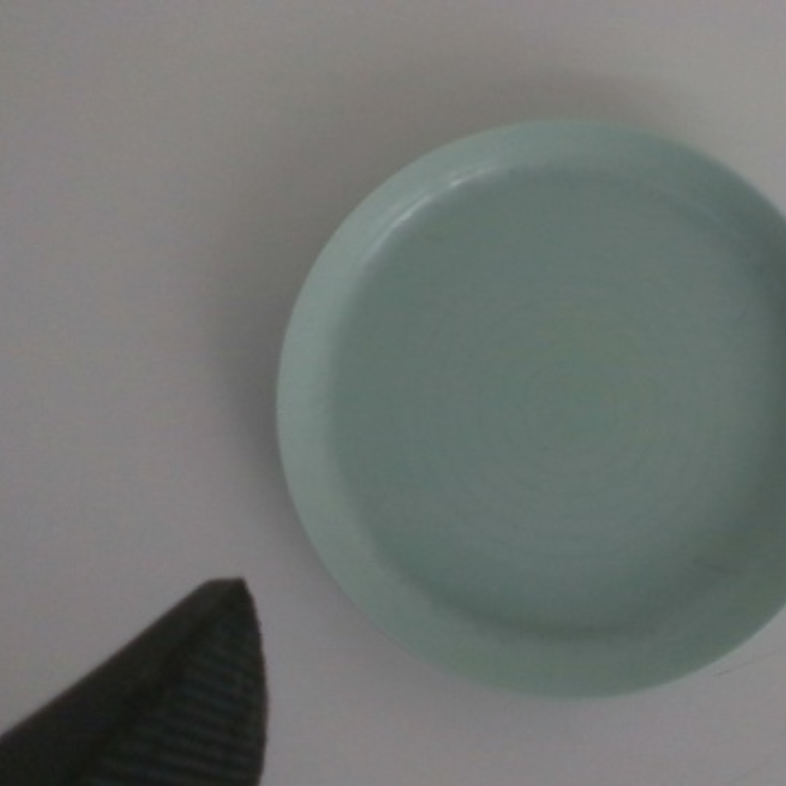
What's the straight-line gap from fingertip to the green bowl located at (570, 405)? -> About 8.6 in
